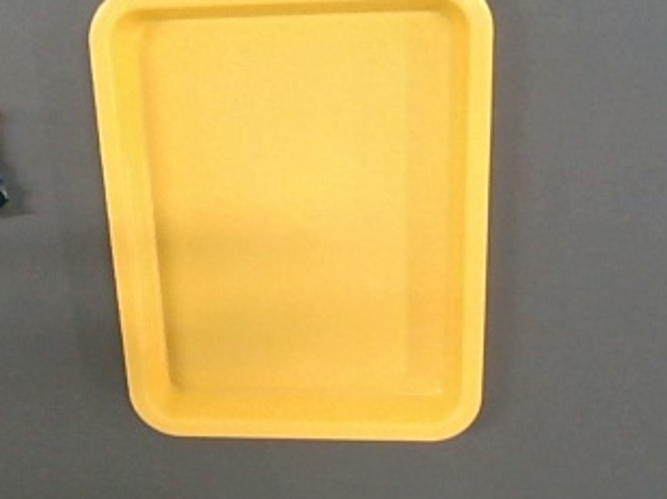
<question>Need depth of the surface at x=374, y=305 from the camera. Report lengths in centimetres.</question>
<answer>Roughly 62.7 centimeters.</answer>
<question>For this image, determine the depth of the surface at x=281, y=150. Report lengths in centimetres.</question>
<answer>Roughly 59.3 centimeters.</answer>
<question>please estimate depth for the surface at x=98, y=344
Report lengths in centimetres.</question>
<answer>Roughly 65.1 centimeters.</answer>
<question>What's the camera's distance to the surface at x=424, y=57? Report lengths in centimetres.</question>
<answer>Roughly 56.8 centimeters.</answer>
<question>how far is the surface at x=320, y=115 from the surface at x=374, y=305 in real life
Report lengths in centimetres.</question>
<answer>Roughly 14.7 centimeters.</answer>
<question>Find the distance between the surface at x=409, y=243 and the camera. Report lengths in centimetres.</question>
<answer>Roughly 61.0 centimeters.</answer>
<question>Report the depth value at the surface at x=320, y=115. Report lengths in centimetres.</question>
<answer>Roughly 58.4 centimeters.</answer>
